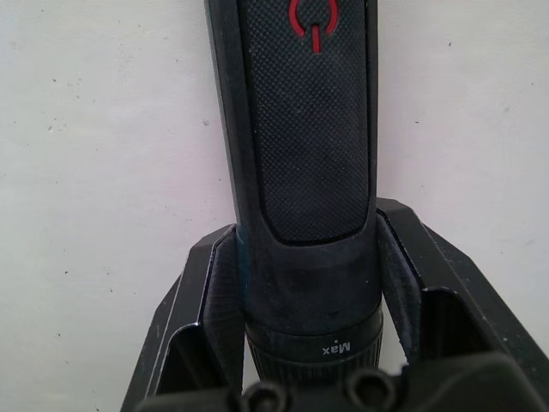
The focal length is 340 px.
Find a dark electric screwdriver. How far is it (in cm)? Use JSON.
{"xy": [296, 60], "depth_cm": 6.2}
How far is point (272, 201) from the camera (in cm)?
7.1
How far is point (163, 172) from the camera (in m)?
0.099
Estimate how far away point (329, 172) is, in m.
0.069
